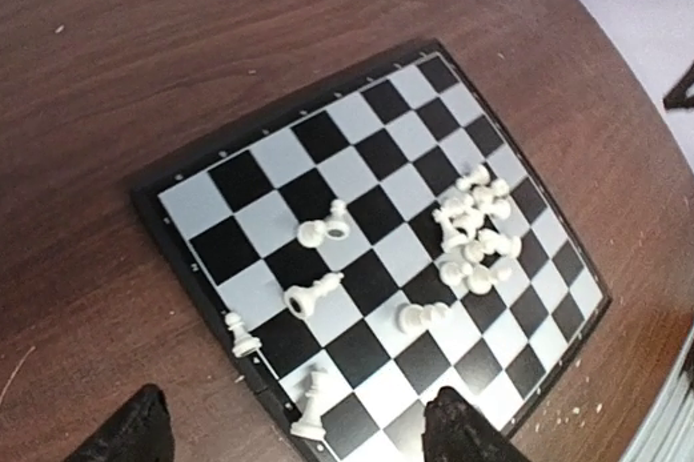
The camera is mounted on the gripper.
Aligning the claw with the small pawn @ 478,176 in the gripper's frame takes 13.0 centimetres to the right and 3.8 centimetres down.
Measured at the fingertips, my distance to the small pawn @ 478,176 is 25.8 centimetres.
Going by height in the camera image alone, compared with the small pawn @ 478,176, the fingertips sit lower.
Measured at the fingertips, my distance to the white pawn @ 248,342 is 14.1 centimetres.
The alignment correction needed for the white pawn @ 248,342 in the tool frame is 2.7 centimetres to the left and 8.7 centimetres down.
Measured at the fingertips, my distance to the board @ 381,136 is 24.1 centimetres.
